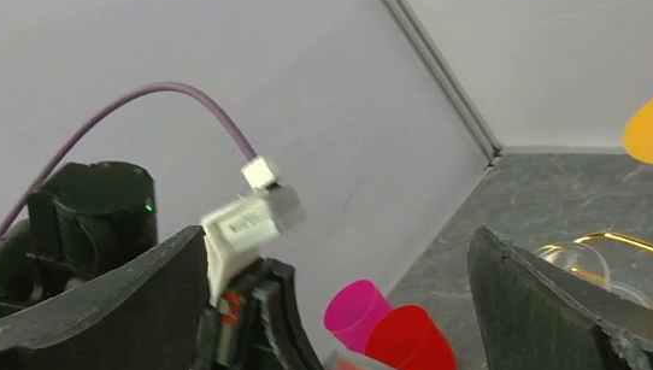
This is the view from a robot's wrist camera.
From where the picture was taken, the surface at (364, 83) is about 94.7 cm away.
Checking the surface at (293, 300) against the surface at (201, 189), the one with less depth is the surface at (293, 300).
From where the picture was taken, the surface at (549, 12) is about 74.5 cm away.
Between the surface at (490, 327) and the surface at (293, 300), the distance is 23.4 cm.
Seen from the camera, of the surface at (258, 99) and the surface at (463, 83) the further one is the surface at (463, 83).
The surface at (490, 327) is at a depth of 12.5 cm.
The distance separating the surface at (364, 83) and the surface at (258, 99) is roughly 20.5 cm.
